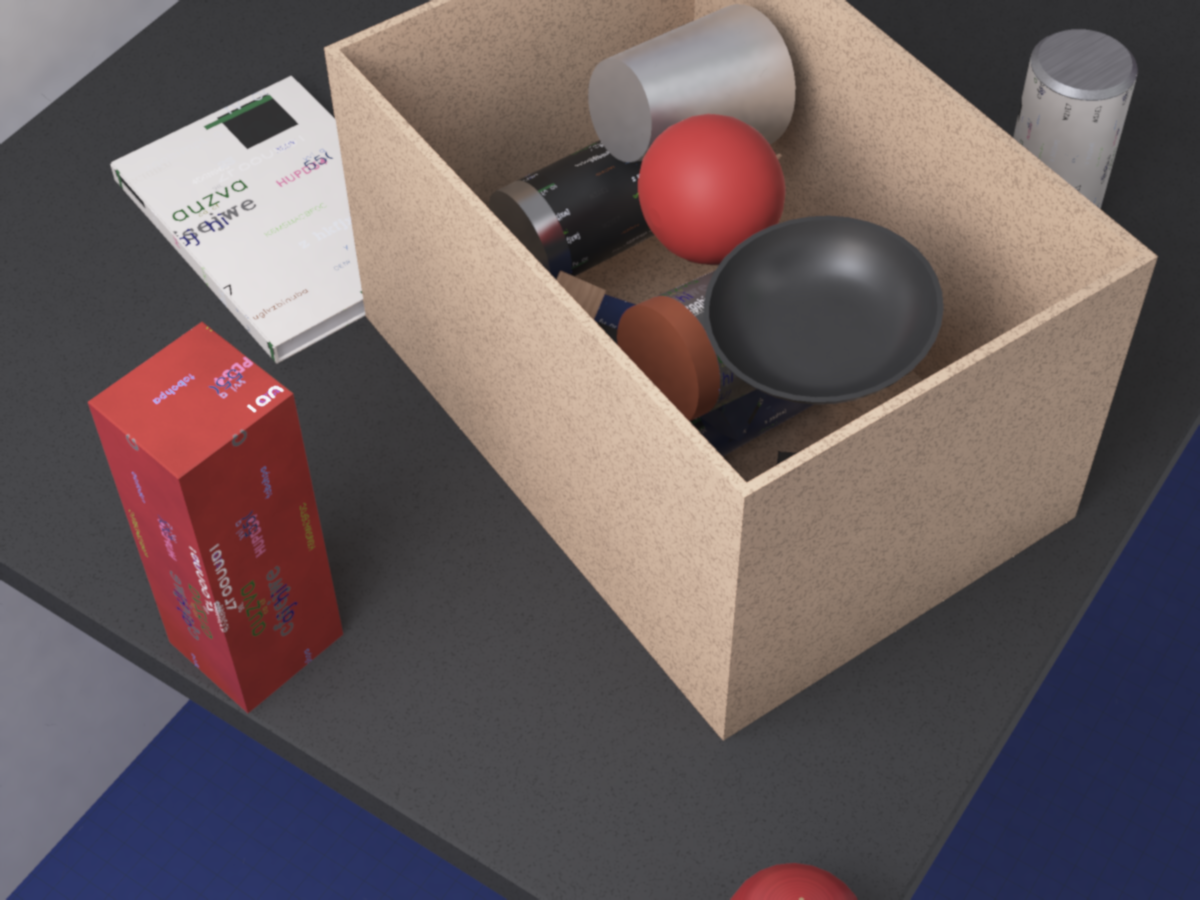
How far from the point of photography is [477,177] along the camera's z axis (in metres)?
1.198

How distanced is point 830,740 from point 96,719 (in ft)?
3.366

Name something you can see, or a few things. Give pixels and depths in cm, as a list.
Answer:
- cup (694, 81): 108.5 cm
- box (222, 512): 92.4 cm

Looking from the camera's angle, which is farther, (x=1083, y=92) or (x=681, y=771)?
(x=1083, y=92)

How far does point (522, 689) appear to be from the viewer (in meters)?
1.058

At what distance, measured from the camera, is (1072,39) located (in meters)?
1.208

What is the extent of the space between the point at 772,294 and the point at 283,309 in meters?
0.351

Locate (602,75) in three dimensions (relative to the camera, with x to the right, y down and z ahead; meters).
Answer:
(0.001, -0.215, 1.100)

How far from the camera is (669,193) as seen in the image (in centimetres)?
102.6

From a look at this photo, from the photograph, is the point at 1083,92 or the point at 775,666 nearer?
the point at 775,666

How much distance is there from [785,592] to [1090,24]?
646 mm

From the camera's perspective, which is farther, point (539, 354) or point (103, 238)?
point (103, 238)

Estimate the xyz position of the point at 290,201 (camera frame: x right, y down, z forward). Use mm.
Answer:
(-206, -165, 1275)

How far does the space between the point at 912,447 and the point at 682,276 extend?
34.6 centimetres

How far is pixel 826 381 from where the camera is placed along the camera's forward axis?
986 mm

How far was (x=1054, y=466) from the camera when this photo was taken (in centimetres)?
105.8

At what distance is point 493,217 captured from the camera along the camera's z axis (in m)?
0.976

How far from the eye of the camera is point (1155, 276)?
124.8cm
